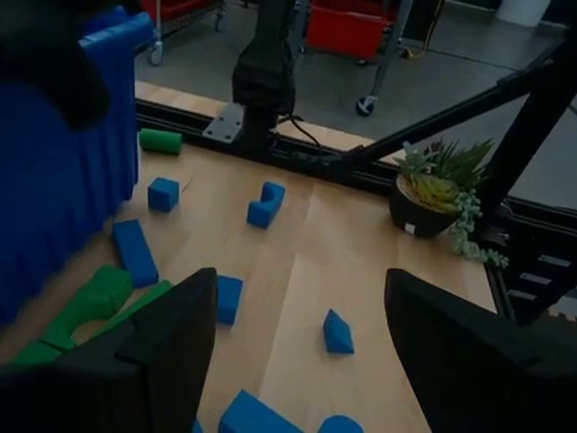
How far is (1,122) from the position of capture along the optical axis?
236mm

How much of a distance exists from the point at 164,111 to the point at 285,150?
0.219 metres

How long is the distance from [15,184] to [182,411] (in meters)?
0.266

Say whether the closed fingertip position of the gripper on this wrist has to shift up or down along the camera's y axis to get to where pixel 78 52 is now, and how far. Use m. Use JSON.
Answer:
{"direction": "up", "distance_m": 0.095}

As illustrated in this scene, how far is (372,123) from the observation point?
2476 millimetres

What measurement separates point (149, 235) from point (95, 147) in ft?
0.444

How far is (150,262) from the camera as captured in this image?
0.403 m

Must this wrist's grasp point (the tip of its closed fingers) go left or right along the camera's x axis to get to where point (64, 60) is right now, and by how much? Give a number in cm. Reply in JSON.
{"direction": "left", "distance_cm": 10.6}

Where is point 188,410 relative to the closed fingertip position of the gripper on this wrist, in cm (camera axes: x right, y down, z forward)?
(-2.6, 2.1, -3.0)

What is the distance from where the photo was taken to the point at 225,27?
3.616 m

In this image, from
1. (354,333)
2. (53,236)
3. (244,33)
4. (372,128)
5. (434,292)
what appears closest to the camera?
(434,292)

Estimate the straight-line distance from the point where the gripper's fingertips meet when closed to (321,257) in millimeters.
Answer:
375

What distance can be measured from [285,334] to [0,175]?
0.907 feet

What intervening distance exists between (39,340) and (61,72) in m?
0.232

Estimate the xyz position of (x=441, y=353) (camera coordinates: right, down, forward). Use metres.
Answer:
(0.031, 0.028, 0.080)

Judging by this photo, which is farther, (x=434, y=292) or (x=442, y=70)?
(x=442, y=70)

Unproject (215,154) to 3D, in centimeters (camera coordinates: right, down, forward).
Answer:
(-11.6, -9.8, 61.3)

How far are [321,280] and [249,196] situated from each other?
167mm

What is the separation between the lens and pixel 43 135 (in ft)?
0.908

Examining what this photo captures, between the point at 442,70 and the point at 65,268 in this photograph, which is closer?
the point at 65,268

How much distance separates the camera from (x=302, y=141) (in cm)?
64.6

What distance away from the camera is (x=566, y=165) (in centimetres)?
262.2

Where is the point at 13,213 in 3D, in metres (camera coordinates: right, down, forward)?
(-0.204, -0.002, 0.277)

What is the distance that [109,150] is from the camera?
37.7cm

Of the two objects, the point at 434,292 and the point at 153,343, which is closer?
the point at 153,343

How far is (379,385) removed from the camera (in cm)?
36.8

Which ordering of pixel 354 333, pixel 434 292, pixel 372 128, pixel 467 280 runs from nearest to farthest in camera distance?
pixel 434 292, pixel 354 333, pixel 467 280, pixel 372 128
